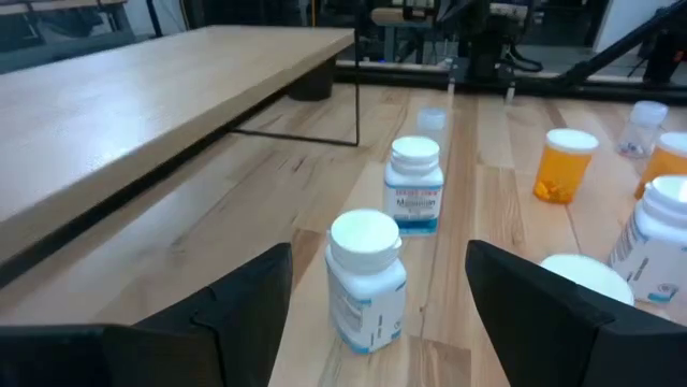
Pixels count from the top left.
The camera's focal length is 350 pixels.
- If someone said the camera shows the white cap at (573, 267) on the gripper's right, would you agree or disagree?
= agree
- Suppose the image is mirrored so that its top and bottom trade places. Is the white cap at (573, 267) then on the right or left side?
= right
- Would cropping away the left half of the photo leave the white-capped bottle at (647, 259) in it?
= yes
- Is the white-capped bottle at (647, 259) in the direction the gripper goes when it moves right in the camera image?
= yes
